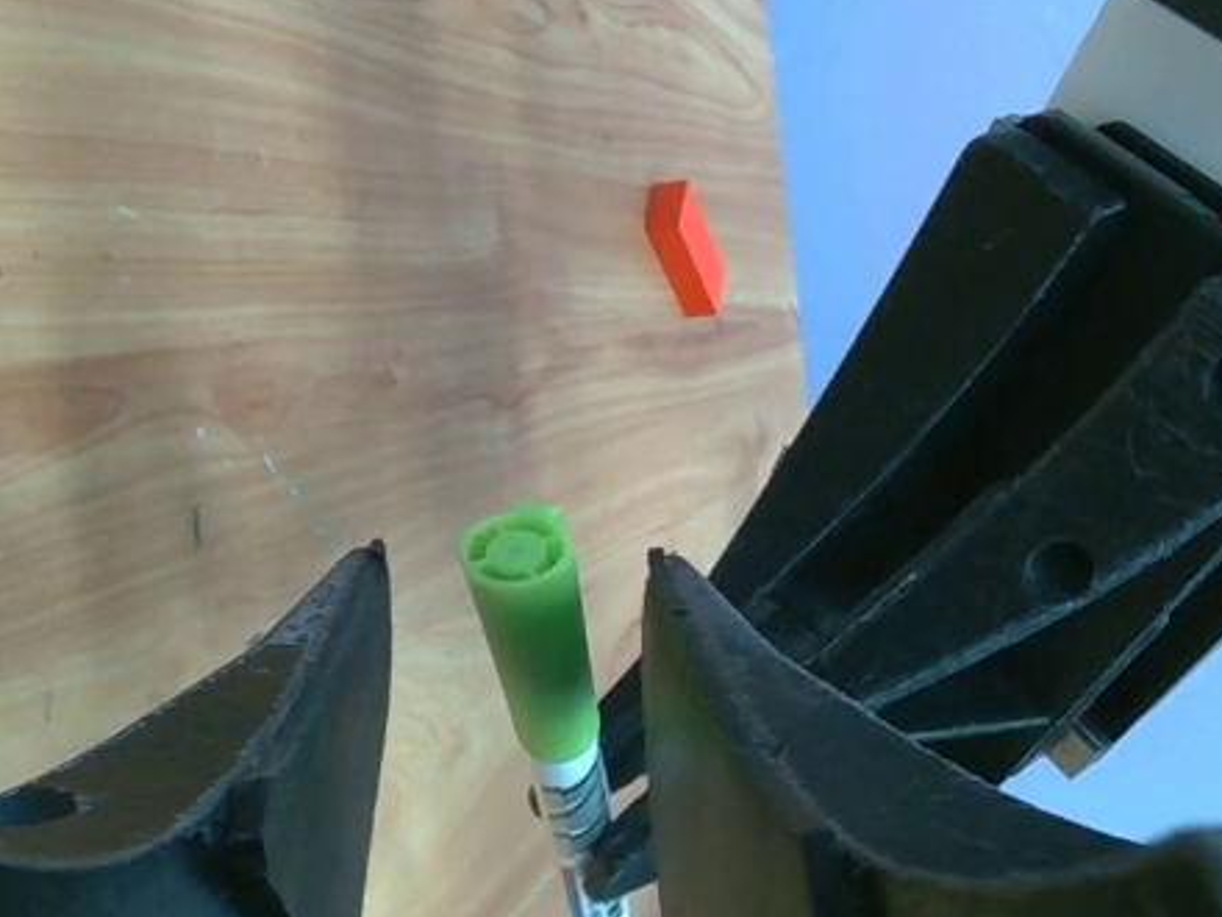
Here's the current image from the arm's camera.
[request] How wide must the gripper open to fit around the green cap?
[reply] 1.1 cm
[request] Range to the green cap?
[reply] 12.9 cm
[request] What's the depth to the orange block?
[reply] 43.8 cm
